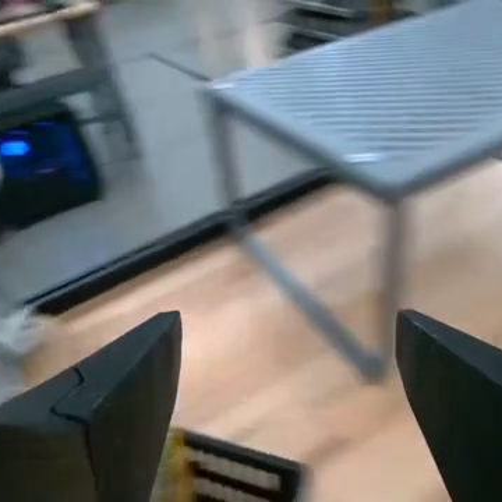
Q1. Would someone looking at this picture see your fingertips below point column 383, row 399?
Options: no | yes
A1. no

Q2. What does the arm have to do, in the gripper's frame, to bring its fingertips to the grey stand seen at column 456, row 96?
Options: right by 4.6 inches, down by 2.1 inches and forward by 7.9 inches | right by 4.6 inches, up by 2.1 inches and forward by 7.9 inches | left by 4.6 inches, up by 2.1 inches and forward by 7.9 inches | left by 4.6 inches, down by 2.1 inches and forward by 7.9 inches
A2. right by 4.6 inches, up by 2.1 inches and forward by 7.9 inches

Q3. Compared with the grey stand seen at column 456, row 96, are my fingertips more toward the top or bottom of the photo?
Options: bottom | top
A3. bottom

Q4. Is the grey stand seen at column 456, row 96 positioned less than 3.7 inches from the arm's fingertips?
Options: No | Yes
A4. No

